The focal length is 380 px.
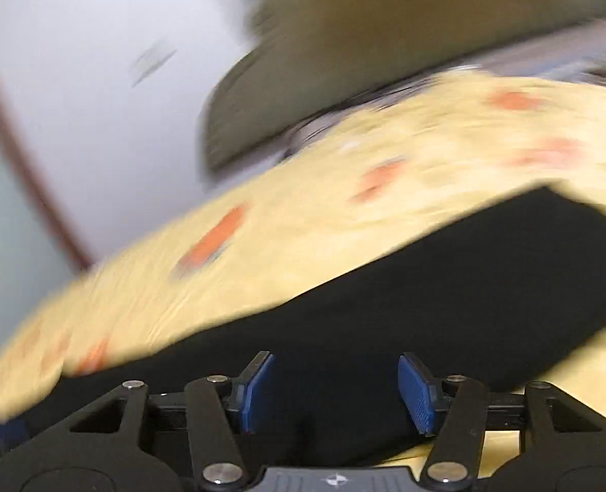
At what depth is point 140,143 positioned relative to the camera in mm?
1427

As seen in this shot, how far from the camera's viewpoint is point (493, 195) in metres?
0.281

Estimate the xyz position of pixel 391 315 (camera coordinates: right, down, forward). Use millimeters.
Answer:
(49, 38, 205)

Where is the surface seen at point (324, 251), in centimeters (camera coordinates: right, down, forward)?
(1.9, 0.4, 34.1)

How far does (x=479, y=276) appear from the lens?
197mm

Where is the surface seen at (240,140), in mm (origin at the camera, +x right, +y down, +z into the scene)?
(-242, -402, 1410)

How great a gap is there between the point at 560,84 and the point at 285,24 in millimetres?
1038

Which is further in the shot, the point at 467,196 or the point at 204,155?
the point at 204,155

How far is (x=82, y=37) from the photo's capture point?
122.1cm

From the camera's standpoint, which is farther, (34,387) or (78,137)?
(78,137)

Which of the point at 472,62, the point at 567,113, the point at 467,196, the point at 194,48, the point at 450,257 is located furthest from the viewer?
the point at 194,48

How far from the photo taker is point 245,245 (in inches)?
17.77

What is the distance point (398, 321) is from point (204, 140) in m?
1.392

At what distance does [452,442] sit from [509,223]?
212 millimetres

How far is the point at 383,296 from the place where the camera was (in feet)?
0.727

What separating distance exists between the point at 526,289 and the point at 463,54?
1425mm

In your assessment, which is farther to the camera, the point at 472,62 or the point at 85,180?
the point at 85,180

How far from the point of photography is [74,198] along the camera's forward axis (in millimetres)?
1504

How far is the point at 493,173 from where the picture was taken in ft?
1.025

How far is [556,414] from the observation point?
0.070m

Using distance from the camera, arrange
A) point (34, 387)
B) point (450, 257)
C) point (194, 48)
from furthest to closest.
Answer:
point (194, 48), point (34, 387), point (450, 257)

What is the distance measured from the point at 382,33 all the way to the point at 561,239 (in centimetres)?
130.7

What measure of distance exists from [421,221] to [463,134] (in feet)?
0.702
